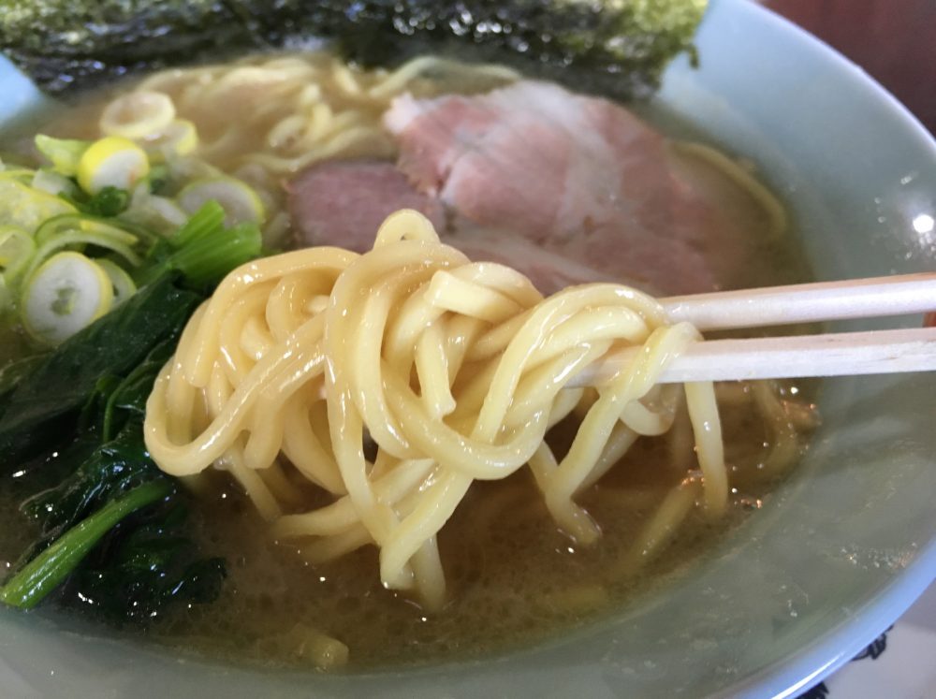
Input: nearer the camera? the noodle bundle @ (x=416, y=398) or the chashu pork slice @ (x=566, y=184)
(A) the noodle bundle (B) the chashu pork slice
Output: A
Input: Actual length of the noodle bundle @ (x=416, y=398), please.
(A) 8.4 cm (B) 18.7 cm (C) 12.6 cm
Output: A
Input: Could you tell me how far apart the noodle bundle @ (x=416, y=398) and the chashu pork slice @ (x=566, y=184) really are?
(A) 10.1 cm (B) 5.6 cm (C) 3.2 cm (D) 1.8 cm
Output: A
